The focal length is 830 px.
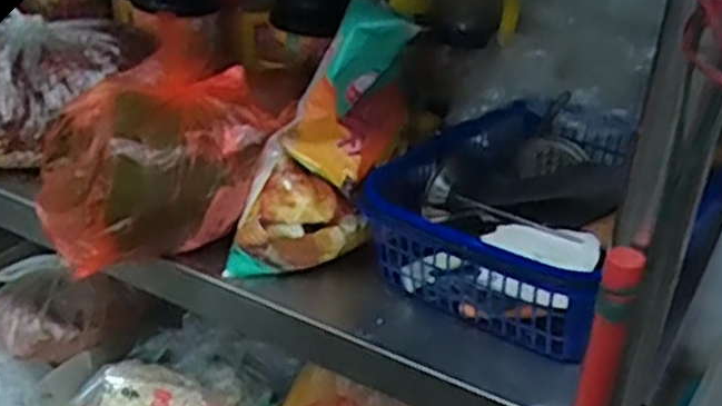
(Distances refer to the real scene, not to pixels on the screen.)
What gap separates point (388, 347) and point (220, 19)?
581 millimetres

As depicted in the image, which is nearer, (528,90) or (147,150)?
(147,150)

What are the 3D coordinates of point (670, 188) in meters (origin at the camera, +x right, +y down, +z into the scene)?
(0.186, -0.009, 0.489)

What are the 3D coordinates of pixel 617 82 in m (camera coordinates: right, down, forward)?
(0.296, -0.138, 0.943)

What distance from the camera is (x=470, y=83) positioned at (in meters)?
0.950

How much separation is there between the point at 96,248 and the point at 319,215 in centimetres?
20.7

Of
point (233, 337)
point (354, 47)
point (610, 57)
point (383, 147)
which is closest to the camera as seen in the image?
point (354, 47)

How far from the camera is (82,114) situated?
0.774 m

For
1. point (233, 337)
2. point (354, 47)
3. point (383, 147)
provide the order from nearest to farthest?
1. point (354, 47)
2. point (383, 147)
3. point (233, 337)

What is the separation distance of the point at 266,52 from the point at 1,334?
509 mm

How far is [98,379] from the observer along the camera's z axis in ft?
3.643

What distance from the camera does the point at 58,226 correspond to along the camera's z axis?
0.786 m

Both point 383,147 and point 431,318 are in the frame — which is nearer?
point 431,318

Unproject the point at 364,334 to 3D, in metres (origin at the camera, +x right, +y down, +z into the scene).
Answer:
(0.003, 0.109, 0.689)

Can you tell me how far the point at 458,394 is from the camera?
0.645 metres

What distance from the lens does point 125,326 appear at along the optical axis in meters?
1.165

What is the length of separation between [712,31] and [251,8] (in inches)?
29.62

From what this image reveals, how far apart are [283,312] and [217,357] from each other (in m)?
0.463

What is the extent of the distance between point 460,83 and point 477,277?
34.5cm

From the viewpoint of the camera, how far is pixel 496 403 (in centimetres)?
62.9

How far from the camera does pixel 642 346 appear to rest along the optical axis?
1.791 feet

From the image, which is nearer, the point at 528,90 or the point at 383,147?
the point at 383,147

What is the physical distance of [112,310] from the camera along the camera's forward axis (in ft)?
3.804
